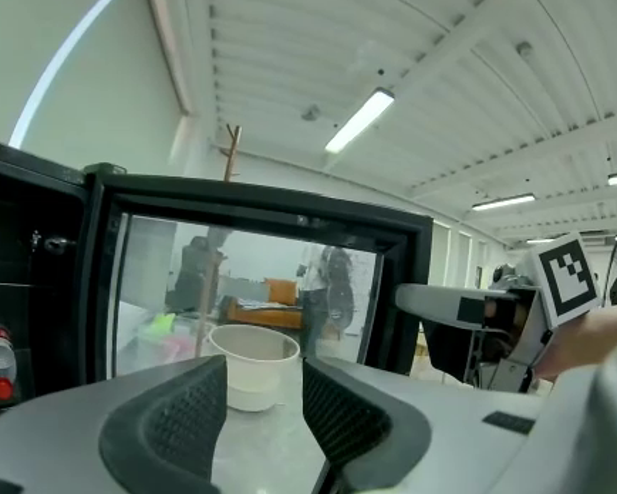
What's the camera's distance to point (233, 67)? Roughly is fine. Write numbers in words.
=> one hundred eighty centimetres
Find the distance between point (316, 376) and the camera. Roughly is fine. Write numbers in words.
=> nine centimetres
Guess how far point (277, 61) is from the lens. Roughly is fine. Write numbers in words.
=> one hundred seventy-four centimetres
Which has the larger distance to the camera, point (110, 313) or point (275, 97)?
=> point (275, 97)
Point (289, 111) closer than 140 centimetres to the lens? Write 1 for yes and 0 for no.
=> 0
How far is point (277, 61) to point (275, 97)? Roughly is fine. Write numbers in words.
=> fifty-five centimetres
